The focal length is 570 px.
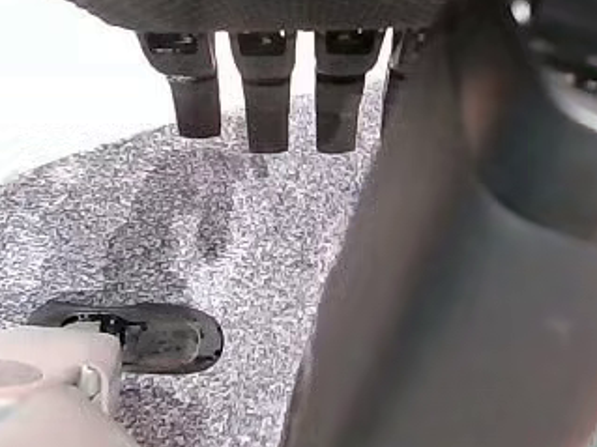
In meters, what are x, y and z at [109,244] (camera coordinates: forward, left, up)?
(0.570, 0.191, -0.020)

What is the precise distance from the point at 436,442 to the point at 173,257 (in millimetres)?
529

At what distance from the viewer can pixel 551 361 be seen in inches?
2.50

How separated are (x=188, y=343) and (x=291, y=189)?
19.0 cm

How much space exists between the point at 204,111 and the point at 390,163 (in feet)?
0.37

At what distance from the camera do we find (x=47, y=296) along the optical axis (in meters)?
0.56

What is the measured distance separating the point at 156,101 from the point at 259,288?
8.87 inches

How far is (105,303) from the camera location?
566 mm

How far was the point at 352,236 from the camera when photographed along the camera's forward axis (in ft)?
0.27

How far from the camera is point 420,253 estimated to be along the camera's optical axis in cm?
6.3

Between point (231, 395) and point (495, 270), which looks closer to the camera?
point (495, 270)

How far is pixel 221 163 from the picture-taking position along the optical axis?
1.966ft

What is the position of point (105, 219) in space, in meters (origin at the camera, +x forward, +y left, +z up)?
(0.571, 0.196, 0.004)

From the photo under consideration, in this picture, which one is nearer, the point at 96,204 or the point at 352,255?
the point at 352,255

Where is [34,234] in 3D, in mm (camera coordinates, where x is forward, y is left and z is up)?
(556, 261, -11)

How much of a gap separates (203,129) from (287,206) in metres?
0.43

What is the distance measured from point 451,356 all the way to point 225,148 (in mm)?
549

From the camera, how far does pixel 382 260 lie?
6.9 centimetres

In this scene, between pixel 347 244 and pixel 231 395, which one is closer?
pixel 347 244

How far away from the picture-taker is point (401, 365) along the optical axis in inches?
2.79

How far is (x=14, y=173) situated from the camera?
0.55 meters

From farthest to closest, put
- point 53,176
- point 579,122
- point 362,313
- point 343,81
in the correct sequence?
point 53,176, point 343,81, point 362,313, point 579,122

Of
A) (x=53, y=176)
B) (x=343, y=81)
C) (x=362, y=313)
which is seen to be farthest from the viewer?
(x=53, y=176)
